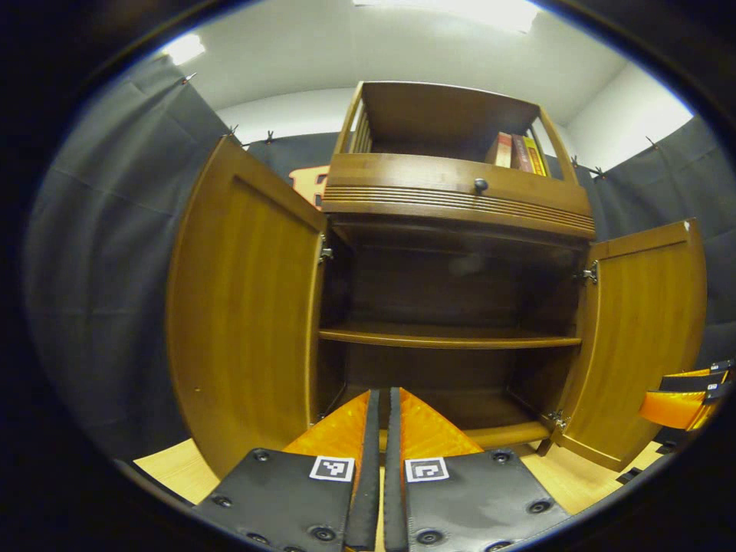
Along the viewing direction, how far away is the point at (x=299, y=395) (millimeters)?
362 mm
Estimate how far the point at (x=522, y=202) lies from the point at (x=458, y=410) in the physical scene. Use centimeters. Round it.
65 cm
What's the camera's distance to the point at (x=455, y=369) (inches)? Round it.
29 in
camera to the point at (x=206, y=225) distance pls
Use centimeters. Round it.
17 cm
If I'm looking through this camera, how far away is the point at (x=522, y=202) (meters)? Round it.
0.38 m
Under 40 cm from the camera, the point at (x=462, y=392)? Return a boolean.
false
